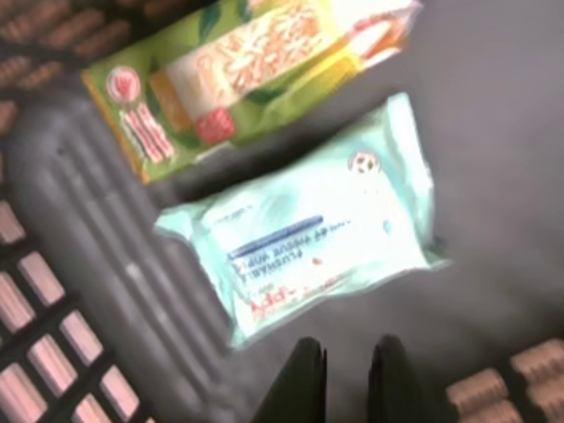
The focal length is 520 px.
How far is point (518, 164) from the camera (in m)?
0.263
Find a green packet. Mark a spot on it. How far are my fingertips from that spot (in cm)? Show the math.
Where the fingertips would meet: at (333, 364), depth ≈ 9.5 cm
Green packet: at (316, 231), depth ≈ 25.3 cm
Ahead = object depth − fingertip depth = 25.3 − 9.5 = 15.8 cm
Right of the fingertips ≈ -1.0 cm
Down from the fingertips ≈ -0.9 cm
Total distance = √(ahead² + right² + down²) = √(15.8² + (-1.0)² + (-0.9)²) = 15.9 cm
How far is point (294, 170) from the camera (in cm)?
24.9
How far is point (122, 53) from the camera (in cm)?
21.5
